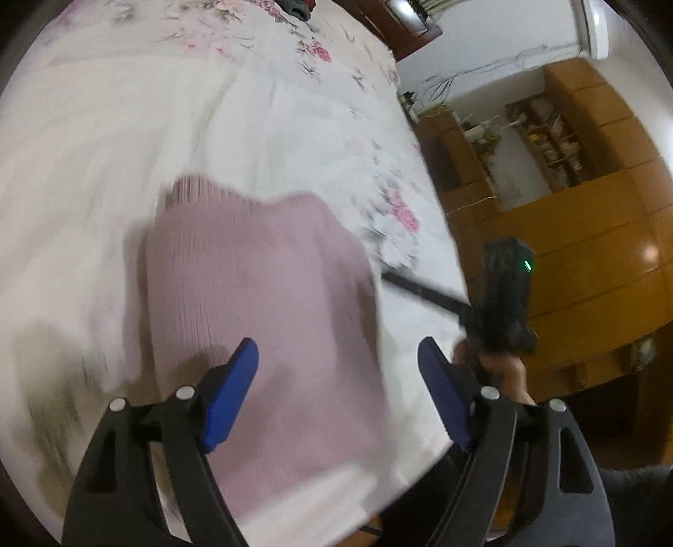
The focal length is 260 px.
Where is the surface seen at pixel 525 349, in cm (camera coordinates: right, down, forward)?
(15.6, 6.1, 16.7)

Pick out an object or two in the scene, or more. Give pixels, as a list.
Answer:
- pink ribbed knit garment [261, 303]
- floral white-and-pink bedspread [125, 147]

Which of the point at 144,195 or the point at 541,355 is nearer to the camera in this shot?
the point at 144,195

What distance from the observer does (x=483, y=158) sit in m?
2.10

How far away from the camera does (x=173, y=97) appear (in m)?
0.20

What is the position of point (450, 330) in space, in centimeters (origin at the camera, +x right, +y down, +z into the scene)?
(26.9, 13.0, 56.3)

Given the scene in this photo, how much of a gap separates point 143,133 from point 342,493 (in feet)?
1.37

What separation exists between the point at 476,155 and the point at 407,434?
211.5cm

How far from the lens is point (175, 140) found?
7.64 inches

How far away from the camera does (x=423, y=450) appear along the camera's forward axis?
1.149ft

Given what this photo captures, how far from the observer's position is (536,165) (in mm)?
1734

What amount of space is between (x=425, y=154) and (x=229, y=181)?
2.08 metres

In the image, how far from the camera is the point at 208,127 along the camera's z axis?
0.766ft

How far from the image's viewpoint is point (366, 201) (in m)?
0.44

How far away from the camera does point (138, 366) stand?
12.6 cm

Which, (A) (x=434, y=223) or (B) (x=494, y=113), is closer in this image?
(A) (x=434, y=223)

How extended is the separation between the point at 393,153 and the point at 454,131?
5.220 ft

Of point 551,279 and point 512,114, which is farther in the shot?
point 512,114
